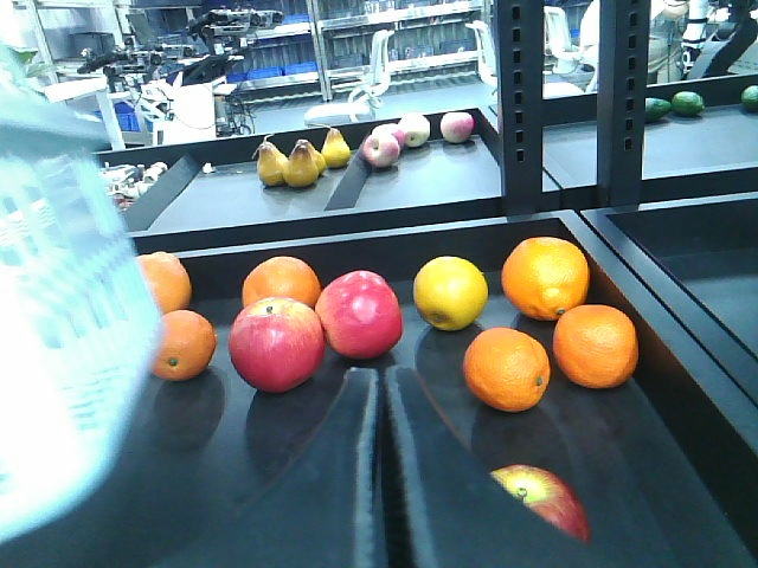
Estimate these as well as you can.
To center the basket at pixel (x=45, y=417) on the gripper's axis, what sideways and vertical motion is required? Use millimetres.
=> Go 139 mm to the left and 80 mm down.
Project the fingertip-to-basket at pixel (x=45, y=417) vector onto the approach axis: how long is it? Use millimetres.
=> Roughly 115 mm.
